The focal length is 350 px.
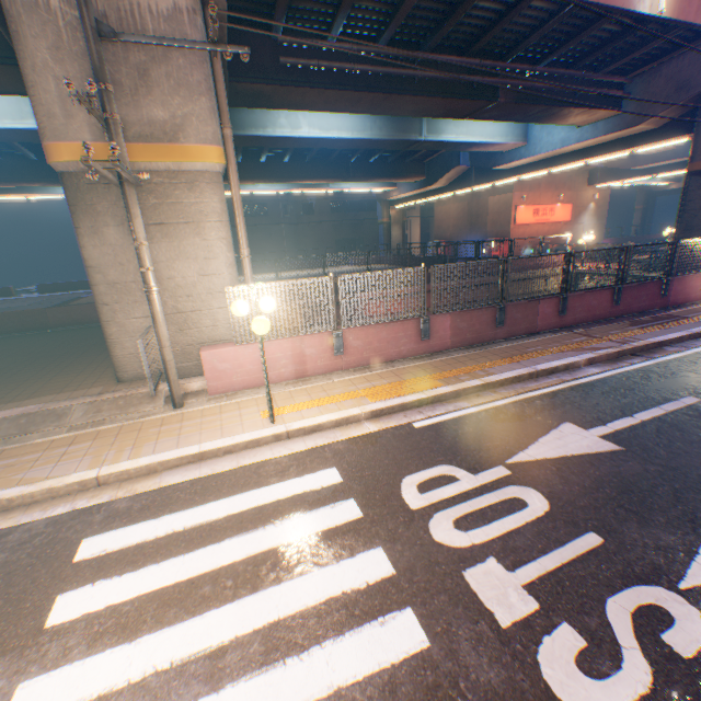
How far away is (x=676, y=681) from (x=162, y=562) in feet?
15.0

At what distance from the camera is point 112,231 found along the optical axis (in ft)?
24.0

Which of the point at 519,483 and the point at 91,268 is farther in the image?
the point at 91,268

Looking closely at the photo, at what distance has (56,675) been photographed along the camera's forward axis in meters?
2.83

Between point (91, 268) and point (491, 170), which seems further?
point (491, 170)

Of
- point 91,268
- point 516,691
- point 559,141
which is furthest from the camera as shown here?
point 559,141

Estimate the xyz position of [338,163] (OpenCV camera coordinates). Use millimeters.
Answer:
(-931, -15110, 28359)

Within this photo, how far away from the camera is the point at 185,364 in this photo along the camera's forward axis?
848cm

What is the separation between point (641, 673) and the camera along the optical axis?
258cm

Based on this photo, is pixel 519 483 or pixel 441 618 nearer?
pixel 441 618

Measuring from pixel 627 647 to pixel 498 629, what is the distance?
3.09 ft

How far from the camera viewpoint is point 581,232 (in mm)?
34781

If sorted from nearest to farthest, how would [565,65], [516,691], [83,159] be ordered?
[516,691] → [83,159] → [565,65]

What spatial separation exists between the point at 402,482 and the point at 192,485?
2.98 metres

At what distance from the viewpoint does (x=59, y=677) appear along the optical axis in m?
2.81

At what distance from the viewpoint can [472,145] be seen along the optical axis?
20.6 m

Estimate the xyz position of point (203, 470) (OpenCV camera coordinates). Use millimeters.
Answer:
(-2231, 1817, 5309)

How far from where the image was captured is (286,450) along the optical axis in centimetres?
567

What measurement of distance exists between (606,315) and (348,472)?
10.6 metres

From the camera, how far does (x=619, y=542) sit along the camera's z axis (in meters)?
3.65

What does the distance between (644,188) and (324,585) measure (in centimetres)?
7464

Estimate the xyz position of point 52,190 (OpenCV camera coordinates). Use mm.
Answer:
(-22699, -12204, 26656)

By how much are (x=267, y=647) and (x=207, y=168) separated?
833 centimetres
